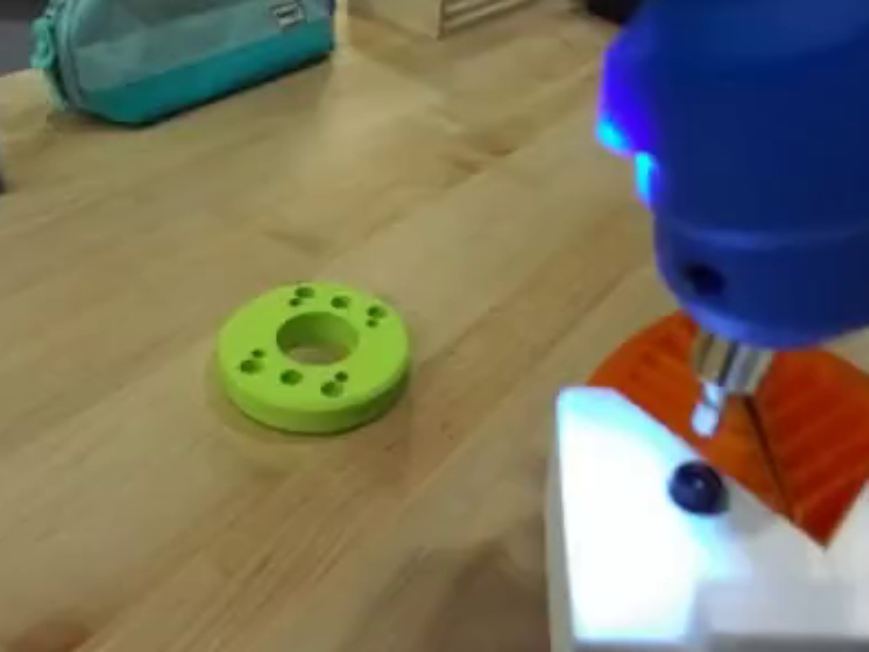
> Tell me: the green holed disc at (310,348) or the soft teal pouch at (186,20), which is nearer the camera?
the green holed disc
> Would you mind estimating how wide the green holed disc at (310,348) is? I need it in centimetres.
around 8.5 centimetres
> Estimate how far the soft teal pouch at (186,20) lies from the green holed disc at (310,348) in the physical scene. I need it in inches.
around 12.1 inches
